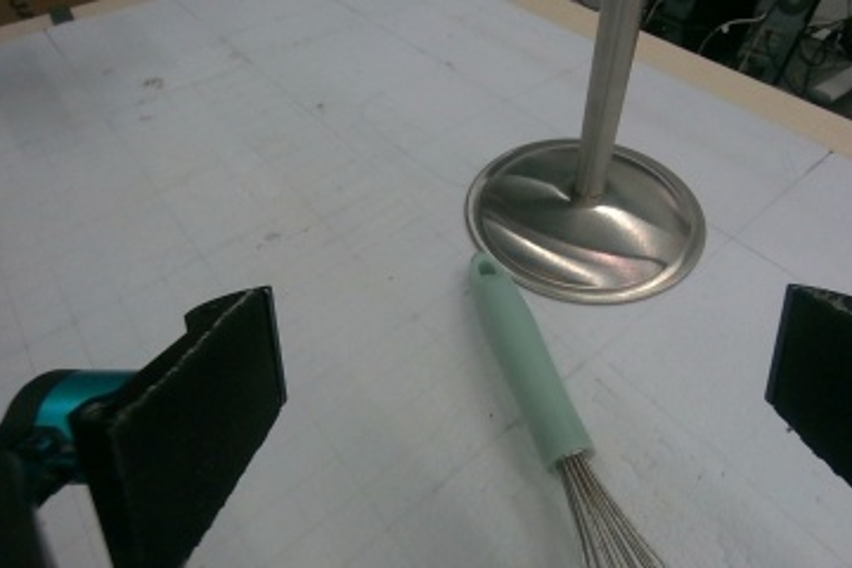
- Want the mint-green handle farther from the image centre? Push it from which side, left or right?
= left
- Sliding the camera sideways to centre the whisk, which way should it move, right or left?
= right
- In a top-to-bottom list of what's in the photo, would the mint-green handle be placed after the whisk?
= no
